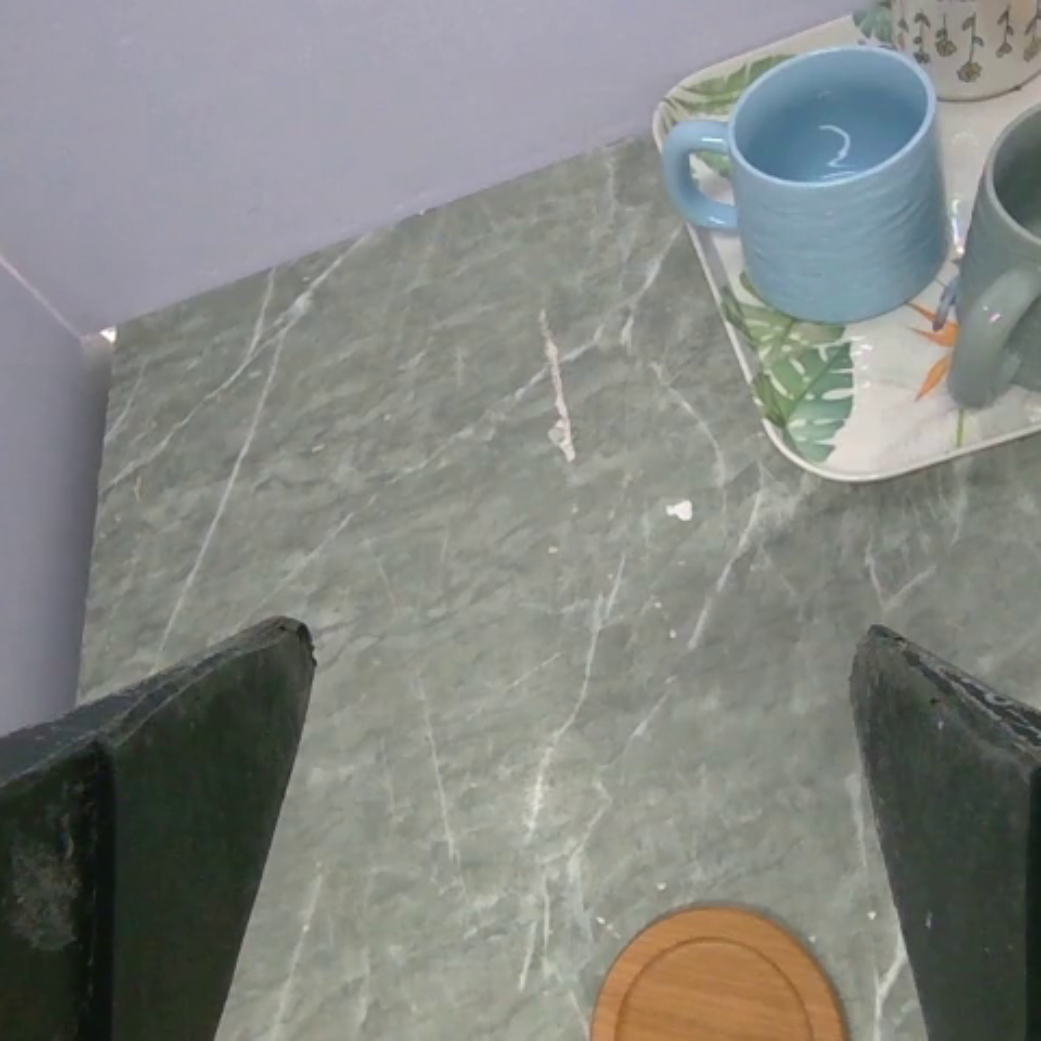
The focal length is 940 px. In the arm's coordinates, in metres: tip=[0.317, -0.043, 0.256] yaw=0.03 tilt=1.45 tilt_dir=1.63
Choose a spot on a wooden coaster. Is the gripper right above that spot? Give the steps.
Wooden coaster: at (714, 977)
Where the gripper would land: (752, 907)
Gap right in the picture ≈ -0.015 m
Gap up in the picture ≈ -0.025 m
Picture right, in the arm's axes = (cos(yaw), sin(yaw)) = (cos(0.03), sin(0.03)) = (1.000, 0.030)
Picture up, in the arm's axes = (-sin(yaw), cos(yaw)) = (-0.030, 1.000)
Move = gap right × picture right + gap up × picture up = -0.015 × (1.000, 0.030) + (-0.025) × (-0.030, 1.000) = (-0.014, -0.025) m
Target = tip + move = (0.317, -0.043) + (-0.014, -0.025) = (0.303, -0.068) m
Distance to move = √((-0.014)² + (-0.025)²) = 0.029 m
Lined up (within 0.02 m)? 0.029 ≥ 0.02, so no
